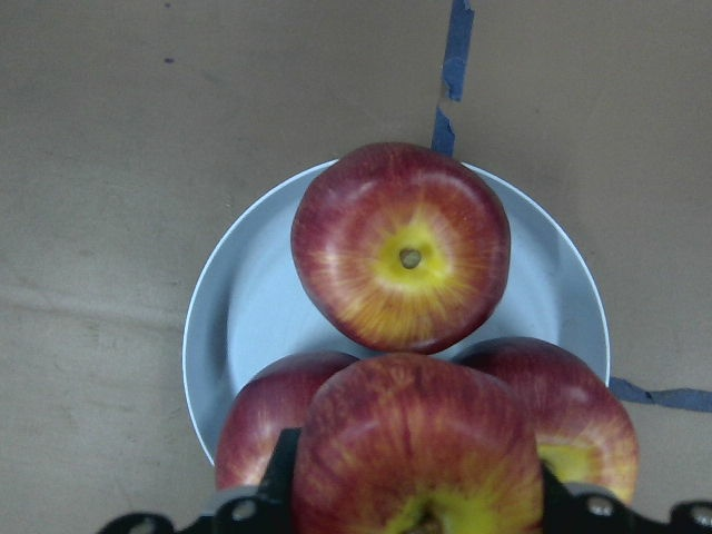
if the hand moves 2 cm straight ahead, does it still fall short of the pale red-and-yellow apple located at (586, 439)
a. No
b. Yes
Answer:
a. No
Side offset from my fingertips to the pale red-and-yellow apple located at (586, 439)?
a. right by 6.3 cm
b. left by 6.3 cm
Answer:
a. right by 6.3 cm
